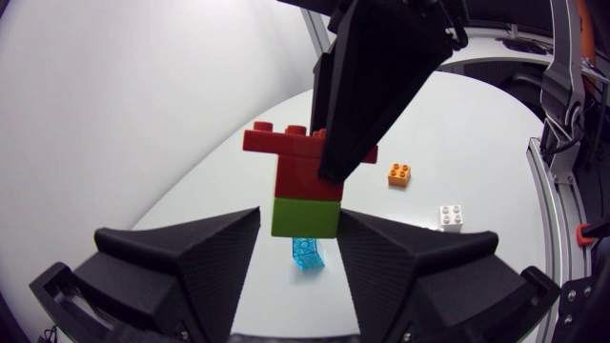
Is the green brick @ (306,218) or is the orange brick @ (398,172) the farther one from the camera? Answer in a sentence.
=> Comparing the green brick @ (306,218) with the orange brick @ (398,172), the object at greater depth is the orange brick.
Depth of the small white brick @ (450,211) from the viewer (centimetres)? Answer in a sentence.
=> The range from the camera to the small white brick @ (450,211) is 22.2 centimetres.
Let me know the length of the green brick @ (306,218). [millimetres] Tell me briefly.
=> Along its longest axis, the green brick @ (306,218) measures 30 millimetres.
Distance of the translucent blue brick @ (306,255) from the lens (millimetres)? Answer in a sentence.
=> Relative to the camera, the translucent blue brick @ (306,255) sits at a depth of 242 millimetres.
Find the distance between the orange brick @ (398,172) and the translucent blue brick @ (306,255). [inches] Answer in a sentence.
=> The direct distance between the orange brick @ (398,172) and the translucent blue brick @ (306,255) works out to 7.6 inches.
